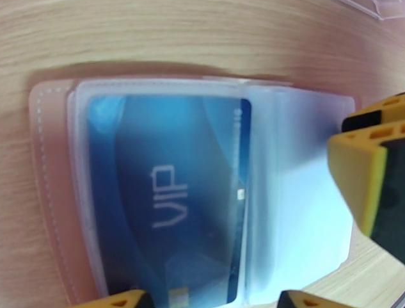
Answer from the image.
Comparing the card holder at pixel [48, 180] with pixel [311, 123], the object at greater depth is pixel [311, 123].
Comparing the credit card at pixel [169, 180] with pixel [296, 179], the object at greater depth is pixel [296, 179].
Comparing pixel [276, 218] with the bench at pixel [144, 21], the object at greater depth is pixel [276, 218].
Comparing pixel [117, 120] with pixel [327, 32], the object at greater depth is pixel [327, 32].
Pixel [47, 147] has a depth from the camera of 7.7cm.
